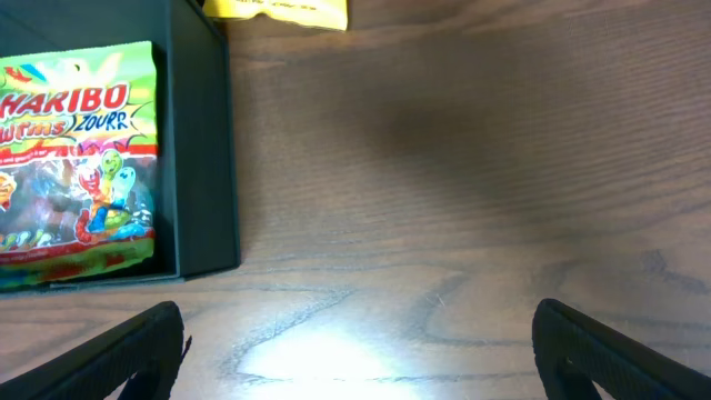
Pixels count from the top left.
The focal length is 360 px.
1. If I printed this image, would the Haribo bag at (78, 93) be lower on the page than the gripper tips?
No.
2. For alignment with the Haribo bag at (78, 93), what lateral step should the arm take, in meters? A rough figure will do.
Looks like 0.21 meters left.
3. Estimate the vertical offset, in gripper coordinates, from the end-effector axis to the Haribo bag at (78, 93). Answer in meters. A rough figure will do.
Go 0.03 meters up.
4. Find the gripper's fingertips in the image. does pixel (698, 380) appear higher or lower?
In the image, pixel (698, 380) appears lower than the gripper's fingertips.
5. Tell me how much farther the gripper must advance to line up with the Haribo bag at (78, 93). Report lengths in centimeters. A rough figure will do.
Roughly 21 centimeters.
